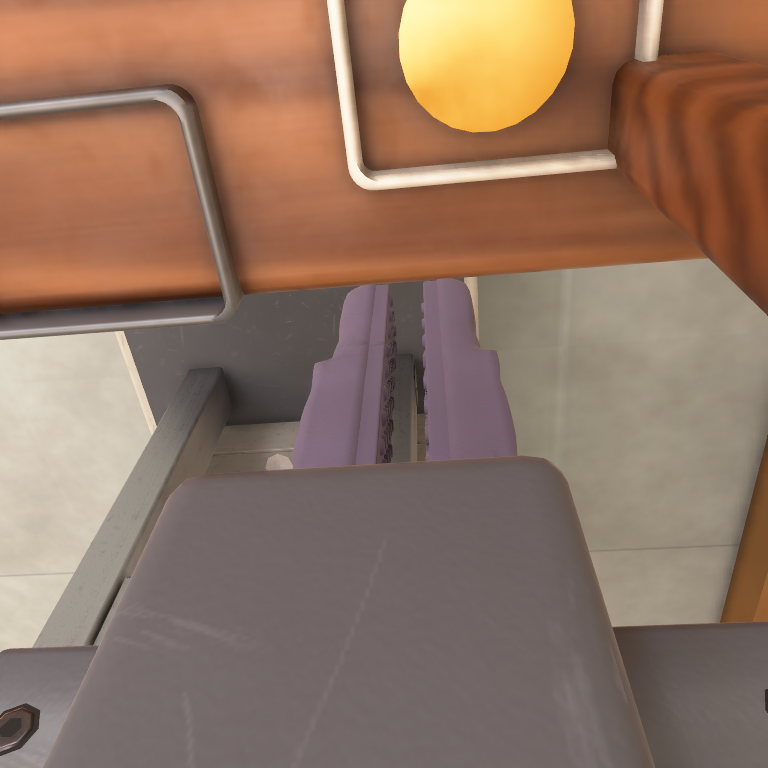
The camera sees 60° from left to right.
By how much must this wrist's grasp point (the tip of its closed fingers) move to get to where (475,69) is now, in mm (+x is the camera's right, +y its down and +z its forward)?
(32, -114, 109)

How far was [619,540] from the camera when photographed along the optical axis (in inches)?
58.93

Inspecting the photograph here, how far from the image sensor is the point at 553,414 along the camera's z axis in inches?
52.01

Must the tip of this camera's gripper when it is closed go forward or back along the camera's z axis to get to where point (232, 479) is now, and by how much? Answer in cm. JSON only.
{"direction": "back", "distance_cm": 11.6}

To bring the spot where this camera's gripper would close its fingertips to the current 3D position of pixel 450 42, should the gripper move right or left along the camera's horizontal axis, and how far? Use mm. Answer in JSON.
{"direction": "right", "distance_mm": 21}

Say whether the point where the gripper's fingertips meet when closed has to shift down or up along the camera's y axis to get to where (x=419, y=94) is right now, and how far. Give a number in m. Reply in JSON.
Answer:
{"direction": "up", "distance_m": 0.106}

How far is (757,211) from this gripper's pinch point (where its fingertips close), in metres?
0.098

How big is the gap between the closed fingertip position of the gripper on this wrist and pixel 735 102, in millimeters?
126

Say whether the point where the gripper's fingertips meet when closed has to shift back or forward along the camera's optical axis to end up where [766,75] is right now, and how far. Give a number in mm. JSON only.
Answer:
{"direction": "forward", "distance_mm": 62}

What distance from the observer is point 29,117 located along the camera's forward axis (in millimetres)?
321

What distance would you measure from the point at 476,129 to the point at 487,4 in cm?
4.8

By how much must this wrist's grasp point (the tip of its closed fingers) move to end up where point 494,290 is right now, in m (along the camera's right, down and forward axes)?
(0.192, -0.150, 1.016)

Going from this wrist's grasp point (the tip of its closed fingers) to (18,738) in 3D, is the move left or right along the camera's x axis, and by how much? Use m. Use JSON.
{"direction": "left", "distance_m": 0.039}

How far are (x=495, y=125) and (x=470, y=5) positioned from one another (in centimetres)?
4.8

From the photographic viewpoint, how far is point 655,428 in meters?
1.329

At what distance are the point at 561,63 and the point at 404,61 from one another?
6.6 cm

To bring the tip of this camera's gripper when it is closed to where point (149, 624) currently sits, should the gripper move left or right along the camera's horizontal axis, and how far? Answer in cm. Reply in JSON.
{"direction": "left", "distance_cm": 2.1}

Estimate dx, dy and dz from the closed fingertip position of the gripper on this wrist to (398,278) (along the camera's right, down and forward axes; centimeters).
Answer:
(0.2, -4.0, 19.4)

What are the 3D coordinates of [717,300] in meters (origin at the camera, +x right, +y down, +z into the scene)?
(0.597, -0.149, 1.177)

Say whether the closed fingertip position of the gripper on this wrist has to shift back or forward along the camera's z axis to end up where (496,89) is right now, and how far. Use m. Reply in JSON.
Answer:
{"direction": "forward", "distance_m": 0.113}
